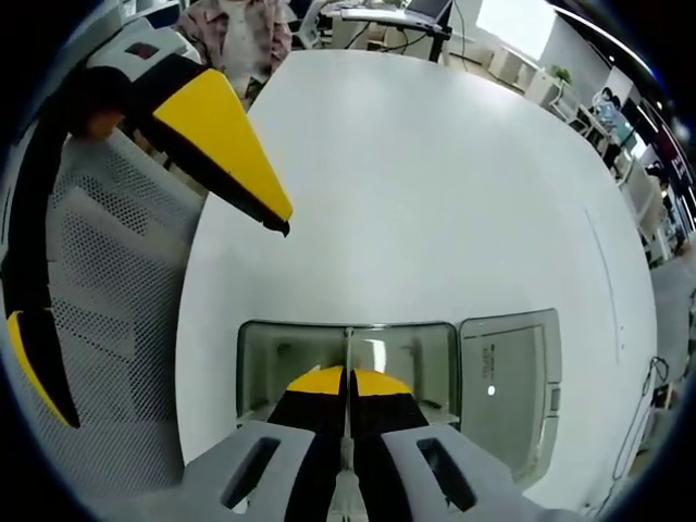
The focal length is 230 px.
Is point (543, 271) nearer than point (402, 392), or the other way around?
point (402, 392)

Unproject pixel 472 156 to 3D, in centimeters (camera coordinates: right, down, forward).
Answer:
(15.4, -13.7, 23.3)

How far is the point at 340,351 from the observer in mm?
146

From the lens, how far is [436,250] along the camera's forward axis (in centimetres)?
17.9

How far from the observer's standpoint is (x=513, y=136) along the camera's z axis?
0.27 metres

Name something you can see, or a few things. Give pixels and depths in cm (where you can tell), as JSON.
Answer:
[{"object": "box", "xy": [284, 352], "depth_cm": 14.2}, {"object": "grey mesh chair", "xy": [110, 295]}, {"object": "thin clear divider", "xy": [348, 346]}]

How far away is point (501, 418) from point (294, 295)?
0.580ft

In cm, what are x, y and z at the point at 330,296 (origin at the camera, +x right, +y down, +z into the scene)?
(-1.3, 2.1, 16.1)

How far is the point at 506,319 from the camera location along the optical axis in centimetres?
13.2

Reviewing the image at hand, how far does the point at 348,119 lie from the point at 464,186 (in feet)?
0.52

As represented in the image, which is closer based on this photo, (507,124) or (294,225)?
(294,225)

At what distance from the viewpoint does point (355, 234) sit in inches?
7.11

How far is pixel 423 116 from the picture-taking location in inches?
10.11

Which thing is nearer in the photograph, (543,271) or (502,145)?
(543,271)

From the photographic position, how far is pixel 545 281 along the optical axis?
0.17m

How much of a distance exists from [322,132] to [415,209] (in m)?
0.14

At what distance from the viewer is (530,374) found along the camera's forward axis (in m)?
0.12

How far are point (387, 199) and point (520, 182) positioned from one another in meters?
0.20
